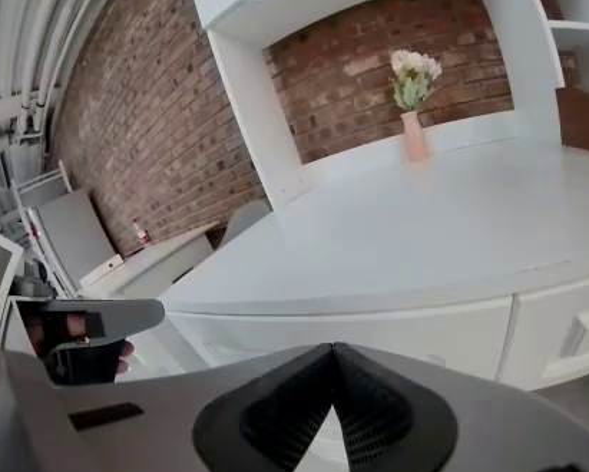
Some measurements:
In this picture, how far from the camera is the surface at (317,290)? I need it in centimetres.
The surface at (317,290) sits 15.8 cm from the camera.
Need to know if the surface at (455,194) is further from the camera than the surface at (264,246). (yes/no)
no
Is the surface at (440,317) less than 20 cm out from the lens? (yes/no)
yes
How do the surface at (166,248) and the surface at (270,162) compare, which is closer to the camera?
Of the surface at (270,162) and the surface at (166,248), the one nearer the lens is the surface at (270,162).
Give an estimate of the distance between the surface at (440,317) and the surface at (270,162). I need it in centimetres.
The surface at (270,162) lies at a distance from the surface at (440,317) of about 55.0 cm.
